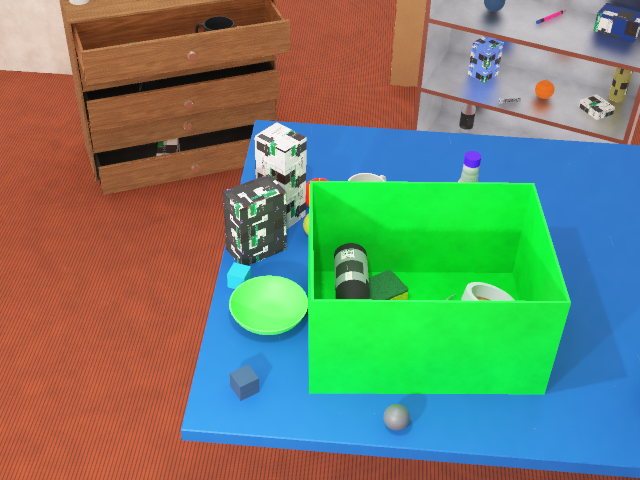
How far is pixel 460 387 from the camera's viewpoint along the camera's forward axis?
1543 mm

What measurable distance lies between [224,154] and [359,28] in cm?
113.9

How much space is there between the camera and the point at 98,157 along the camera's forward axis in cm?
315.7

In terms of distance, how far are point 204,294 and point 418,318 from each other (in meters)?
1.348

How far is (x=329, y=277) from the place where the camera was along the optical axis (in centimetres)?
175.6

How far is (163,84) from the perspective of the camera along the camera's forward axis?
121.35 inches

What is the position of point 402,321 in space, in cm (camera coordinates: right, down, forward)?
(12.9, 12.7, 143.5)

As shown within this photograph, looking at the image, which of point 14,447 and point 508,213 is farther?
point 14,447

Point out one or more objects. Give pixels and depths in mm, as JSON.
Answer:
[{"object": "box", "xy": [284, 165], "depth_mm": 1751}, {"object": "bowl", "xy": [268, 305], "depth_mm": 1695}]

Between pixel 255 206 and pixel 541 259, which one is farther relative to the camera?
pixel 255 206

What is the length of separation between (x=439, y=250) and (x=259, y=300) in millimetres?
352

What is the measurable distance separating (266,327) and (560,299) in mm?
521

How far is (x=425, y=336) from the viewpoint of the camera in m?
1.458

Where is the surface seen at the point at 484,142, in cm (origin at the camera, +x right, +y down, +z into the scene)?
(37.7, -22.4, 210.8)

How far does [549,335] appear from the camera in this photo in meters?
1.461

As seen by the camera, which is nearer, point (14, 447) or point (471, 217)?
point (471, 217)

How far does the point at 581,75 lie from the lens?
308.2cm

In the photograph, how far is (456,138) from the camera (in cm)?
211.7
